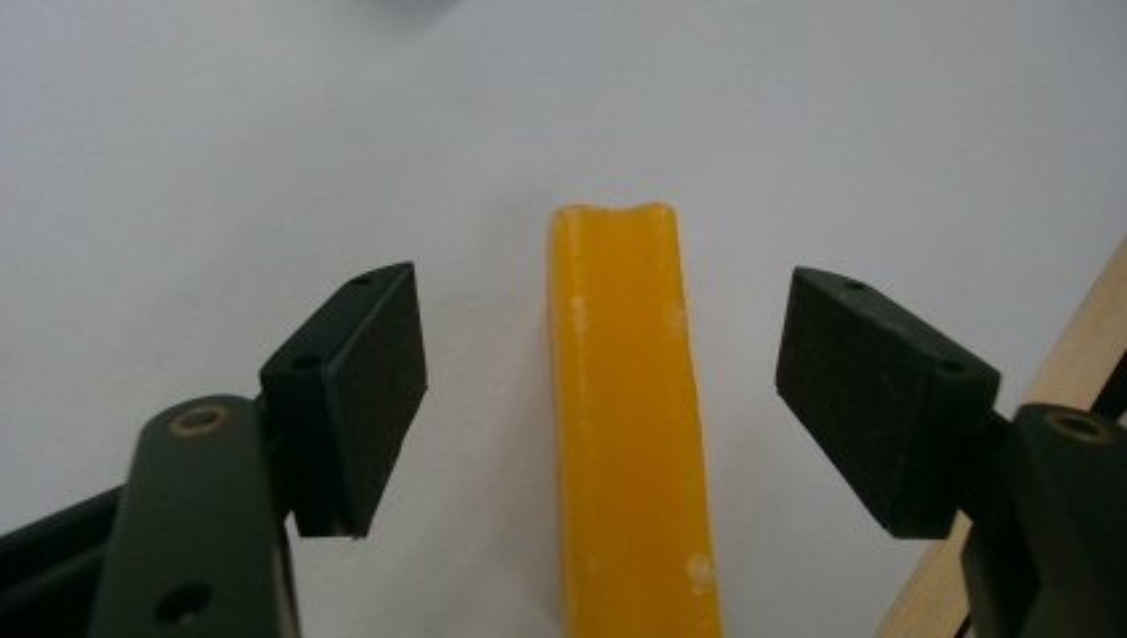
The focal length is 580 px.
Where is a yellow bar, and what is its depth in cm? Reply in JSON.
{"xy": [636, 546], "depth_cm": 11.5}
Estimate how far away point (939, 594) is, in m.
0.175
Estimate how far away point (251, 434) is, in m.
0.069
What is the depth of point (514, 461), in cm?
18.0
